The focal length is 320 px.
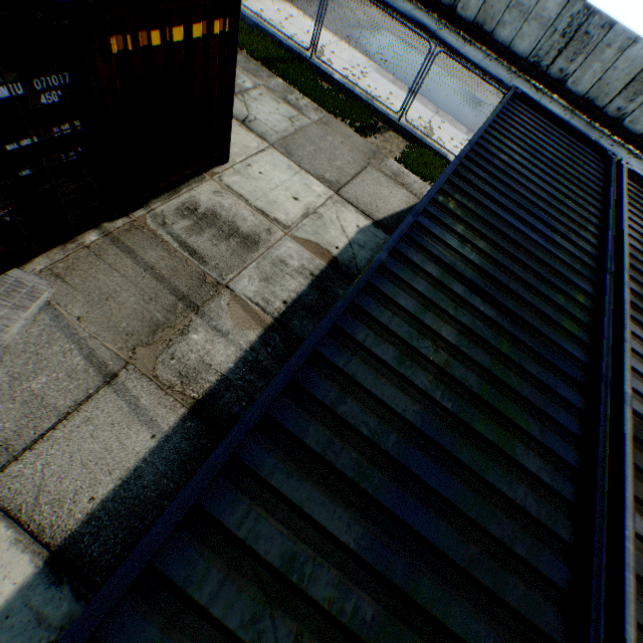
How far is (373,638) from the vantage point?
1682 millimetres

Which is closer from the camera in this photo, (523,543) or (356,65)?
(523,543)

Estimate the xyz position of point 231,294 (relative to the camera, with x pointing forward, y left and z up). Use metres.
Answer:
(5.73, 1.60, 0.47)

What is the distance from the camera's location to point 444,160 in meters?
10.5

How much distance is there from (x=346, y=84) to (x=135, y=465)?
41.2 feet

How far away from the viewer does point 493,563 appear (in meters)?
2.06

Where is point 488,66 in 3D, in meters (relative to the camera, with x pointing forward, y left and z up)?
(17.20, -8.95, 13.63)

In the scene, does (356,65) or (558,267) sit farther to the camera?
(356,65)

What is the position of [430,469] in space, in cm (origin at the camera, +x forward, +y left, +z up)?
(222, -75, -103)

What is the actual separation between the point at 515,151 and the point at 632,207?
2.56m

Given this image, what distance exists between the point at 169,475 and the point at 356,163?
8.50 metres

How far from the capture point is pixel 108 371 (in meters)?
4.54

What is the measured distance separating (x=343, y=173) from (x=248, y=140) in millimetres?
2507

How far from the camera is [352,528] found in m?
1.90

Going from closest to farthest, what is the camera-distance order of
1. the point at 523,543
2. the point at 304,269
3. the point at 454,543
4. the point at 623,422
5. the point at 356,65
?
the point at 454,543 < the point at 523,543 < the point at 623,422 < the point at 304,269 < the point at 356,65

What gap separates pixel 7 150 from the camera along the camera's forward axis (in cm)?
379

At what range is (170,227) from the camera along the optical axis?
6.02 metres

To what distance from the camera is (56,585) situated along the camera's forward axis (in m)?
3.41

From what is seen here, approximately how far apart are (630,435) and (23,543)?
20.1 feet

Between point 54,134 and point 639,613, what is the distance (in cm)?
733

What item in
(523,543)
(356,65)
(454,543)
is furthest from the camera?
(356,65)

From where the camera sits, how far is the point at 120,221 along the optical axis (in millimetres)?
5750
